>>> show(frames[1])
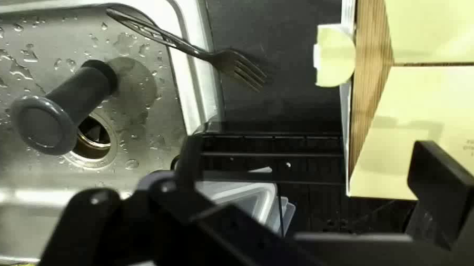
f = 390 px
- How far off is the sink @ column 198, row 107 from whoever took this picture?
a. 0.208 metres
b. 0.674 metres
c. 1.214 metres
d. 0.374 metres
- d
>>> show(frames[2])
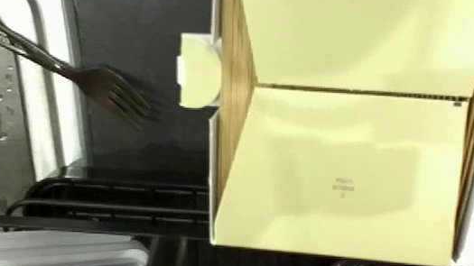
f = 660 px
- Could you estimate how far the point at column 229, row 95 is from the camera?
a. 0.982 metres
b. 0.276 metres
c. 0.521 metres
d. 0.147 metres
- b
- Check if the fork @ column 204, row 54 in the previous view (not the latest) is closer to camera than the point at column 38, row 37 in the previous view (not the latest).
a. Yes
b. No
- a
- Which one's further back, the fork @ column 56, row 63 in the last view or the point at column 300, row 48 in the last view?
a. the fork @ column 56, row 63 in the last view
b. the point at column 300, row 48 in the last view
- a
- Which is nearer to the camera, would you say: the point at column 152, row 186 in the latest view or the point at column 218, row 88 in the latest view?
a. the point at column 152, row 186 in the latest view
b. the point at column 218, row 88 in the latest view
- b
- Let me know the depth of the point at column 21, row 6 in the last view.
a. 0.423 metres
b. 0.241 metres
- a
